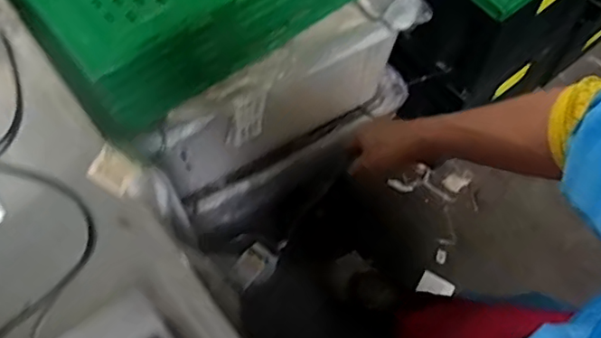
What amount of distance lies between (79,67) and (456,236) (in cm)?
100.3

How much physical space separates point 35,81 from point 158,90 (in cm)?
18.9

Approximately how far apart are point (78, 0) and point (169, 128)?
242 millimetres

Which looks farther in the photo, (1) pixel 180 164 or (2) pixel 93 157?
(1) pixel 180 164

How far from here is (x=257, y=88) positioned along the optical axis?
0.916 meters

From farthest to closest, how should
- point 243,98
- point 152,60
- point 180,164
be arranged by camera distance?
point 180,164
point 243,98
point 152,60

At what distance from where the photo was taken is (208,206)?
1.141m

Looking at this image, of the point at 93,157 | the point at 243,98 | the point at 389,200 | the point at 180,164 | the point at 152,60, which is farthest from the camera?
the point at 389,200

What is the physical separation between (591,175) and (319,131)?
0.993 m

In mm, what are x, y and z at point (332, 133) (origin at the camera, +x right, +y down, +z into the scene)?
(72, -79, 1290)

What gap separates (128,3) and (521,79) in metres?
0.990

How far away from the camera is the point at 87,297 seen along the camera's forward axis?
621 mm

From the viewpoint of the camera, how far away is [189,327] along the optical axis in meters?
0.577

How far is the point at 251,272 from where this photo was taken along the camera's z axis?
1297 mm

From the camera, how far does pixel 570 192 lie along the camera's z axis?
0.353m

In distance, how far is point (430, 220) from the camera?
56.39 inches

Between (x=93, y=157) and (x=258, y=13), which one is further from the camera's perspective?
(x=258, y=13)

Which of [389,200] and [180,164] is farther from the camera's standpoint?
[389,200]

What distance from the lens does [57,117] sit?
0.676 metres

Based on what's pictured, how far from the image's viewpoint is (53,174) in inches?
26.06

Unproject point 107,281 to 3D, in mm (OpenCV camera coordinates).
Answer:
(-210, 123, 623)

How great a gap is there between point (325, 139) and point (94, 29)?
630 mm

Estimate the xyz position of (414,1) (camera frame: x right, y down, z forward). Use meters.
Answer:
(0.199, -0.290, 1.003)
